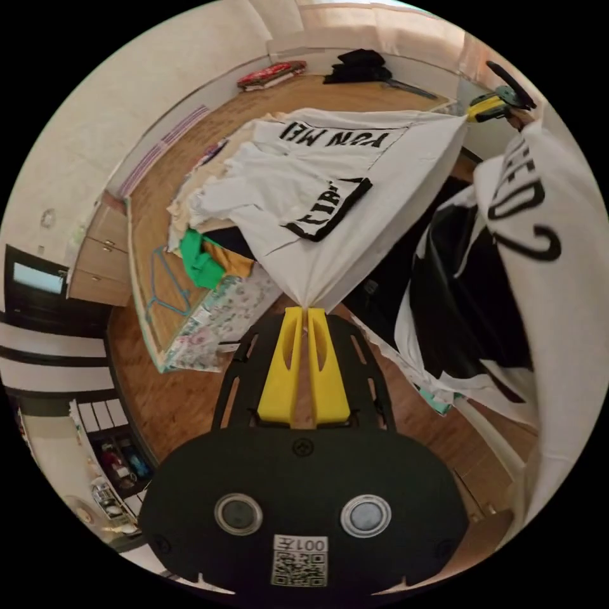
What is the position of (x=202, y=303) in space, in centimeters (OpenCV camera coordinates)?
(-30.8, -1.6, 46.3)

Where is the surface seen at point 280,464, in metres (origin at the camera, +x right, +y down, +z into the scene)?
(-0.008, 0.046, 0.041)

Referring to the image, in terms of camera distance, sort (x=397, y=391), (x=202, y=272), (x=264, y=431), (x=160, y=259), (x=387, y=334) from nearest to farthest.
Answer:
(x=264, y=431) → (x=387, y=334) → (x=202, y=272) → (x=160, y=259) → (x=397, y=391)

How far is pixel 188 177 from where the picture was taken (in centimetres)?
51.5

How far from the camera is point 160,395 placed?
1.08 meters

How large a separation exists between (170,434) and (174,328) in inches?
53.69

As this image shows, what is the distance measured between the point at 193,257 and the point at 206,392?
38.79 inches

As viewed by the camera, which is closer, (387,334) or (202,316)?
(387,334)

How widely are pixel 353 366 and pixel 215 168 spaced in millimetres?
749

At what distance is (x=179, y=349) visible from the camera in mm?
501

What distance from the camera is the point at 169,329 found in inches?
19.01

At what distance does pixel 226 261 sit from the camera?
451 millimetres

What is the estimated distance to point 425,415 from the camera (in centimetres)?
66.8

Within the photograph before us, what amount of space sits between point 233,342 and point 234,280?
377 mm

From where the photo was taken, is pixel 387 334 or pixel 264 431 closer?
pixel 264 431

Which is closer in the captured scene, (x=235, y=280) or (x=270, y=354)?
(x=270, y=354)

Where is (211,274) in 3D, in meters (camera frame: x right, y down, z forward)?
(-0.261, -0.093, 0.434)

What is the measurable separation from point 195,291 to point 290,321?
0.50 metres

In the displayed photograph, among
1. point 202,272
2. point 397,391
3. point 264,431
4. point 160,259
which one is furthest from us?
point 397,391

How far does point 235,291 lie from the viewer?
1.798 feet

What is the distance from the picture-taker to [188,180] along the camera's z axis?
1.668 feet

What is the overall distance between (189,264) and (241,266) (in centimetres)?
15.1

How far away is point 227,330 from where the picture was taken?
2.172 feet
